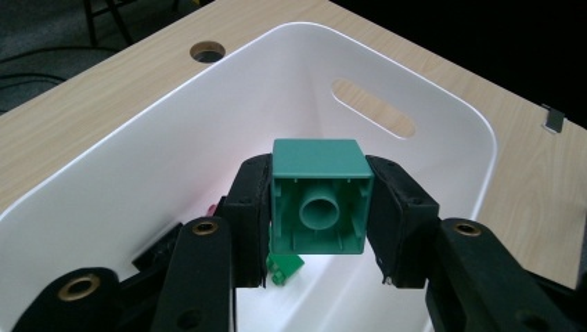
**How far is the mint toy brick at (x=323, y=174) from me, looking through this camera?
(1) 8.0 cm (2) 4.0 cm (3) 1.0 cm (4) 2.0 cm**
1

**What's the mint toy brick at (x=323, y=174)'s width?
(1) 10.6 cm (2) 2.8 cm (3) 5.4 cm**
2

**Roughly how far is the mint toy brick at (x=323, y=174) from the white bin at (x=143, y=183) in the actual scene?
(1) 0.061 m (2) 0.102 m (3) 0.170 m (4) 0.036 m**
3

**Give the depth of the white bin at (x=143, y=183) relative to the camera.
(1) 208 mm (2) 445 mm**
1

